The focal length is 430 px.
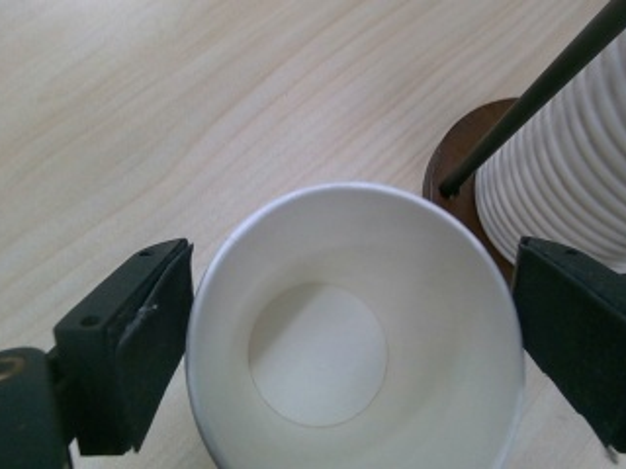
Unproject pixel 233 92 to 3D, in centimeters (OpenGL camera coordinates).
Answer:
(-3.6, 6.5, -19.4)

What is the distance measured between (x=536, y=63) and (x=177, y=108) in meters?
0.18

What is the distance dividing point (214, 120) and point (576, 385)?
0.544ft

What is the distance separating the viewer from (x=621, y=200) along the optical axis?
0.381 feet

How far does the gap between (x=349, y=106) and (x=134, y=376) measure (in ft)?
0.53

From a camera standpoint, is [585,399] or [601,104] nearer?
[585,399]

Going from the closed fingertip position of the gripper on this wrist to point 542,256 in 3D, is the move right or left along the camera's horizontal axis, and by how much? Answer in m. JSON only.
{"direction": "right", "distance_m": 0.035}

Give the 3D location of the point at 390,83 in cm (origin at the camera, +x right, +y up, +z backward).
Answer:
(3.7, 7.3, -20.5)

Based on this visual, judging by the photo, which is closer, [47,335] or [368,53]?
[47,335]

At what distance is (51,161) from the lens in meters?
0.18

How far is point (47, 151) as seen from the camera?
177 millimetres

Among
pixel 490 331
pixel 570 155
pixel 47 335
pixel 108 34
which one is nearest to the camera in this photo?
pixel 490 331

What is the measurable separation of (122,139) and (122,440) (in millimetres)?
146

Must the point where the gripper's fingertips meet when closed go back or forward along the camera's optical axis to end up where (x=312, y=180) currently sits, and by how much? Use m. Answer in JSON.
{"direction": "forward", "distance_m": 0.072}

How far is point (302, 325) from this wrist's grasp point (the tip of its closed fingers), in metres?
0.03

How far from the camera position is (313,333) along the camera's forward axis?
13.0 centimetres

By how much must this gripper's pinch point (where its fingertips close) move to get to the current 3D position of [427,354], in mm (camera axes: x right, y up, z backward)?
(19, -22, 11)

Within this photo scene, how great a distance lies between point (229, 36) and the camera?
20.3cm

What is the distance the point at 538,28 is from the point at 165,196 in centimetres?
21.1

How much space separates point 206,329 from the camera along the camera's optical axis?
83mm

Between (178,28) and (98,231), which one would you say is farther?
(178,28)

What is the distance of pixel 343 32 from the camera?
0.690 feet

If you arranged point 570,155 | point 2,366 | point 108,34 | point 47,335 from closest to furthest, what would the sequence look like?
point 2,366 < point 570,155 < point 47,335 < point 108,34

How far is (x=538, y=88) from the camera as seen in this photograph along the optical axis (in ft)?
0.37

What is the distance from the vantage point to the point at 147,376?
7.3cm

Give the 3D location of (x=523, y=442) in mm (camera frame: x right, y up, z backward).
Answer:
(82, -81, -165)

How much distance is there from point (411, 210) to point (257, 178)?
0.10 m
